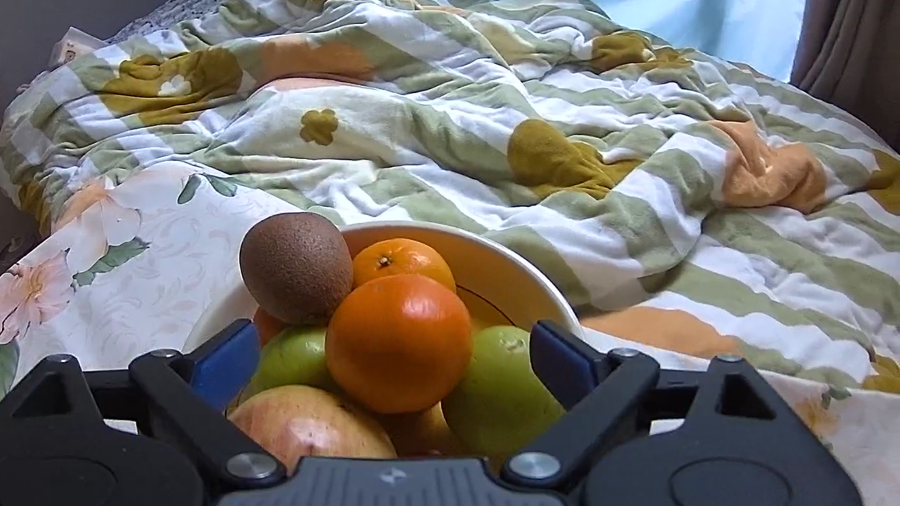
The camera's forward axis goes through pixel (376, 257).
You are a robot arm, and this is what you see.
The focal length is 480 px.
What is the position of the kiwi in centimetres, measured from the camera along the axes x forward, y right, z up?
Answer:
(20.6, -4.1, -2.4)
